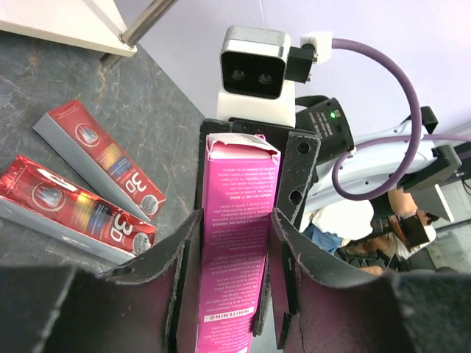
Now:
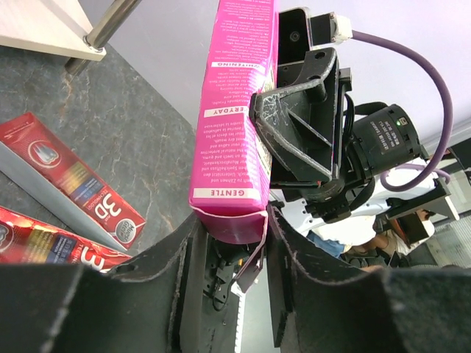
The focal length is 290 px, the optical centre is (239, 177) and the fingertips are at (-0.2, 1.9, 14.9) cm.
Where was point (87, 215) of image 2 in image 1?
[119, 188]
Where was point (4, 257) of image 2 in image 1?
[59, 215]
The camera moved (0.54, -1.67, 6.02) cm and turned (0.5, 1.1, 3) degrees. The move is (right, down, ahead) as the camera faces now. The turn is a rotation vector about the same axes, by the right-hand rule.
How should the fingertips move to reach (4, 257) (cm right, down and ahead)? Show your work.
Same point in image 1: (59, 215)
Lens distortion: small
Corrected for the turn = (59, 215) rotated by (-0.5, -1.1, -3) degrees = (53, 228)
Parallax in x = 53 - 4 = 49 px
Pixels from centre = 53 - 239 = -186 px
Depth = (focal length * move right - pixels from centre * move ahead) / parallax = (290 * 0.54 - (-186) * 6.02) / 49 = (156.6 - (-1119.72)) / 49 = 1276.32 / 49 = 26.0 cm
Right of the camera ~ -21.4 cm
Down from the camera ~ 7.4 cm
Offset = (right, down, depth) - fingertips = (-21.4, 7.4, 26.0) - (-0.2, 1.9, 14.9) = (-21.2, 5.5, 11.1) cm
Is that point where the fingertips would close? no
